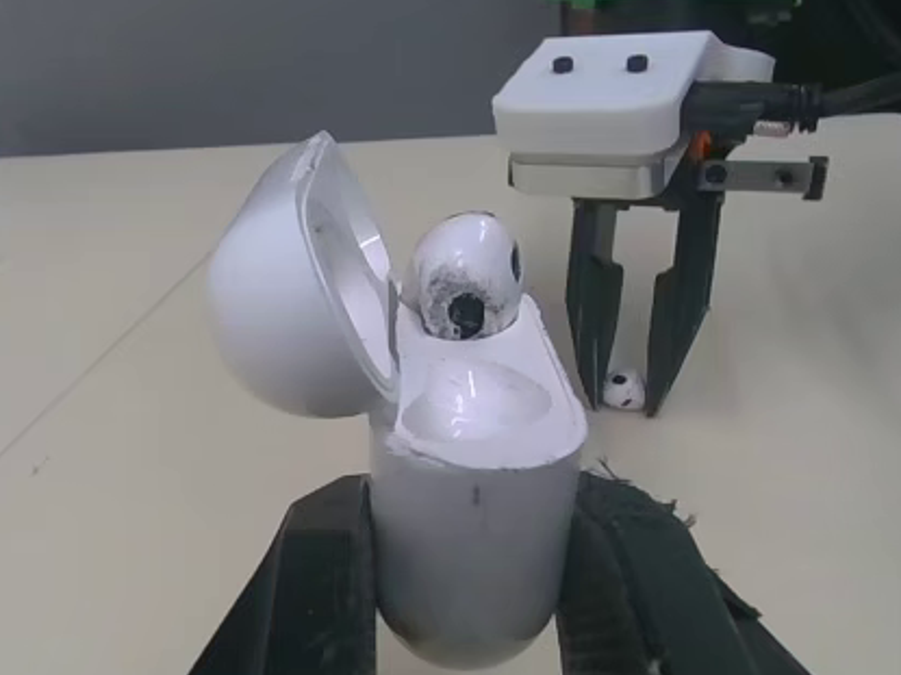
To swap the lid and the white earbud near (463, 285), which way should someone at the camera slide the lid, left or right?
right

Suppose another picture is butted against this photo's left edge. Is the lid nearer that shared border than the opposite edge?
yes

